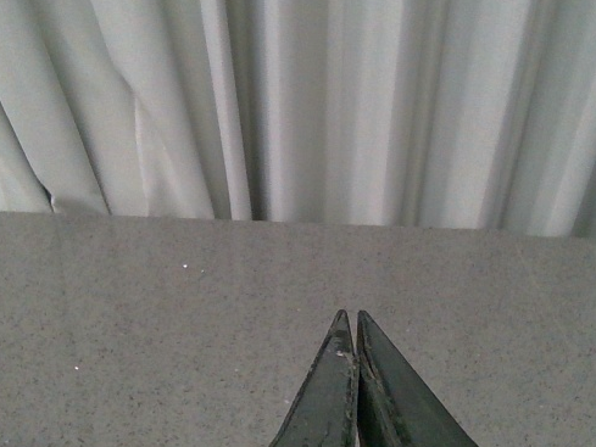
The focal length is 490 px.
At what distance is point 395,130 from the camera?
2.052 ft

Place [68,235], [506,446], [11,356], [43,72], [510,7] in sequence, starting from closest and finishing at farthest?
[506,446] → [11,356] → [510,7] → [43,72] → [68,235]

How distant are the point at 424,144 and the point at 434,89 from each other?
0.077m

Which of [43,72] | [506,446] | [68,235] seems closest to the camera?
[506,446]

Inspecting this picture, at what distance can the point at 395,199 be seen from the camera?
0.691 m

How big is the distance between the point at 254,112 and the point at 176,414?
0.393 metres

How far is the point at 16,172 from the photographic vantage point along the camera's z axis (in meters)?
0.679

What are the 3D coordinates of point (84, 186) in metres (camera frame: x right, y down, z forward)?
(-0.305, -0.052, 0.691)

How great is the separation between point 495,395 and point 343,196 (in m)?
0.359

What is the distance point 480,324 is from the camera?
20.52 inches

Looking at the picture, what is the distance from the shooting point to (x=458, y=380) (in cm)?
45.5

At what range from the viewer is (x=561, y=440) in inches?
15.81

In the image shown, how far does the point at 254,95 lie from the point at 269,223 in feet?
0.595

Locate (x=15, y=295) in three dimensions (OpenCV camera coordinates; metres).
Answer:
(-0.328, 0.083, 0.561)

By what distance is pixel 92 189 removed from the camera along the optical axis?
701mm

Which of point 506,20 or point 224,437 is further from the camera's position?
point 506,20

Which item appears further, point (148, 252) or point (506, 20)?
point (148, 252)

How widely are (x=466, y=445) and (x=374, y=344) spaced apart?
0.081 ft

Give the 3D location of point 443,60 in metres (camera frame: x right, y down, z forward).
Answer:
(0.185, -0.209, 0.614)

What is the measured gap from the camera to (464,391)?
0.444 m

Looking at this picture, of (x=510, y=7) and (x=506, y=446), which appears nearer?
(x=506, y=446)

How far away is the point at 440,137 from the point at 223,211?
32.8 cm

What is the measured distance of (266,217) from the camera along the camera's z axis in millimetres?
732
